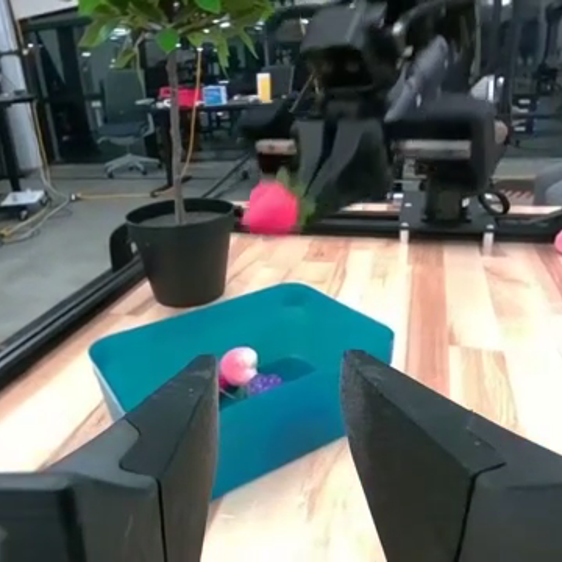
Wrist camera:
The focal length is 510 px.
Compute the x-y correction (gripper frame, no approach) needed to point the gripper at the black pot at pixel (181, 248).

left: 6 cm, down: 9 cm

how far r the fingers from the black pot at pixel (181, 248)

approx. 43 cm

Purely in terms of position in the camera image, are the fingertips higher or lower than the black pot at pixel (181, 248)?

lower

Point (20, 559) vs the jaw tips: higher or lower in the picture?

lower

